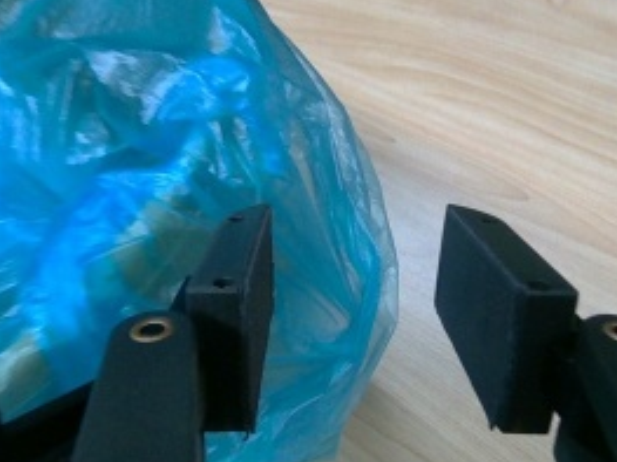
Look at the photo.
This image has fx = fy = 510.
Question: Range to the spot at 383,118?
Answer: 37.2 cm

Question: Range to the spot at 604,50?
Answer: 35.0 cm

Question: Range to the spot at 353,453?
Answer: 26.2 cm

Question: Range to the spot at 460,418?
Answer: 25.7 cm

